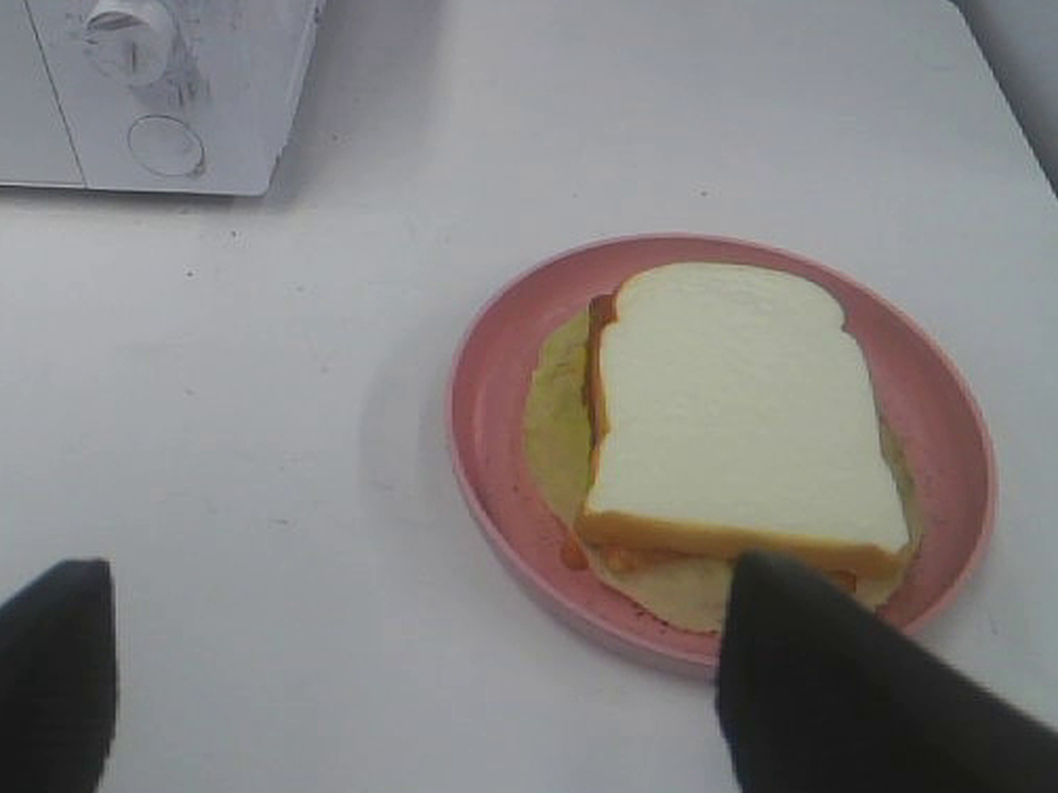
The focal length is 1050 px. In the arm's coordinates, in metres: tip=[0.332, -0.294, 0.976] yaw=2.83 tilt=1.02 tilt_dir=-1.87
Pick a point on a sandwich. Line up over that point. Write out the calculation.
Sandwich: at (730, 432)
Spot straight below the gripper: below the image
Error right in the image: about 0.117 m
Error up in the image: about 0.166 m
Image right, in the arm's axes = (cos(yaw), sin(yaw)) = (cos(2.83), sin(2.83)) = (-0.952, 0.307)
Image up, in the arm's axes = (-sin(yaw), cos(yaw)) = (-0.307, -0.952)
Move = error right * image right + error up * image up = 0.117 * (-0.952, 0.307) + 0.166 * (-0.307, -0.952) = (-0.162, -0.122) m
New position = tip + move = (0.332, -0.294) + (-0.162, -0.122) = (0.170, -0.416) m
Length of the move = sqrt((-0.162)^2 + (-0.122)^2) = 0.203 m
Lined up before the move (within 0.02 m)? 0.203 >= 0.02, so no
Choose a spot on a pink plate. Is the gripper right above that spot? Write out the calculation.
Pink plate: at (486, 402)
Spot straight below the gripper: below the image
Error right in the image: about 0.031 m
Error up in the image: about 0.207 m
Image right, in the arm's axes = (cos(yaw), sin(yaw)) = (cos(2.83), sin(2.83)) = (-0.952, 0.307)
Image up, in the arm's axes = (-sin(yaw), cos(yaw)) = (-0.307, -0.952)
Move = error right * image right + error up * image up = 0.031 * (-0.952, 0.307) + 0.207 * (-0.307, -0.952) = (-0.093, -0.188) m
New position = tip + move = (0.332, -0.294) + (-0.093, -0.188) = (0.239, -0.482) m
Length of the move = sqrt((-0.093)^2 + (-0.188)^2) = 0.210 m
Lined up (within 0.02 m)? 0.210 >= 0.02, so no
